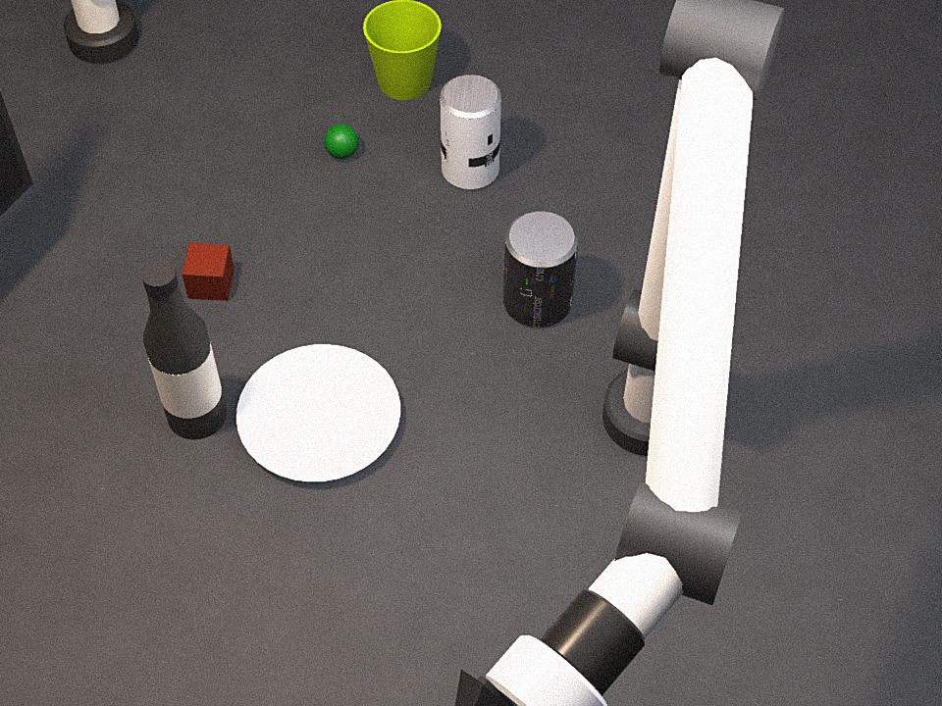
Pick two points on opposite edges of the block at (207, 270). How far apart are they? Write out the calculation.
Physical size ≈ 5.9 cm
Edge pixels: (206, 299), (209, 244)
Size in pixels = sqrt((209 - 206)^2 + (299 - 244)^2) = 55 px
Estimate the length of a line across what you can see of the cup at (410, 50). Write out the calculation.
Physical size ≈ 7.6 cm
Edge pixels: (369, 50), (436, 50)
Size in pixels = 436 - 369 = 67 px
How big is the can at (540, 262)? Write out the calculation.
Physical size ≈ 12.4 cm
Edge pixels: (538, 327), (542, 212)
Size in pixels = sqrt((542 - 538)^2 + (327 - 212)^2) = 115 px
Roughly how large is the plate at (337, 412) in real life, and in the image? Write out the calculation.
Physical size ≈ 16.3 cm
Edge pixels: (236, 412), (399, 412)
Size in pixels = 399 - 236 = 163 px
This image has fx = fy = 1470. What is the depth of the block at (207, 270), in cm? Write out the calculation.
Distance from the camera = focal length * physical size / size in pixels = 1470 * 5.9 / 55 = 157.7 cm
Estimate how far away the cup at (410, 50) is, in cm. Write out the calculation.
Distance from the camera = focal length * physical size / size in pixels = 1470 * 7.6 / 67 = 166.7 cm
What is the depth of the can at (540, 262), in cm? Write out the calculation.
Distance from the camera = focal length * physical size / size in pixels = 1470 * 12.4 / 115 = 158.5 cm
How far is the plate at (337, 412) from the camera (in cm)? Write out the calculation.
Distance from the camera = focal length * physical size / size in pixels = 1470 * 16.3 / 163 = 147.0 cm
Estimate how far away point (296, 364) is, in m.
1.51
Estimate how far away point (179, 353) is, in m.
1.36
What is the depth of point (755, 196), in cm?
166.6
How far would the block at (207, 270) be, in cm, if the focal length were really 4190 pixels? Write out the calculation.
Distance from the camera = focal length * physical size / size in pixels = 4190 * 5.9 / 55 = 449.5 cm
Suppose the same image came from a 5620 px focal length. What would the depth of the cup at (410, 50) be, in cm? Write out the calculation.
Distance from the camera = focal length * physical size / size in pixels = 5620 * 7.6 / 67 = 637.5 cm
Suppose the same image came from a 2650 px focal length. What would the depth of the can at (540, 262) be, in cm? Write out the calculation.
Distance from the camera = focal length * physical size / size in pixels = 2650 * 12.4 / 115 = 285.7 cm
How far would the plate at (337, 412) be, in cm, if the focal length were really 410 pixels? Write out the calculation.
Distance from the camera = focal length * physical size / size in pixels = 410 * 16.3 / 163 = 41.0 cm
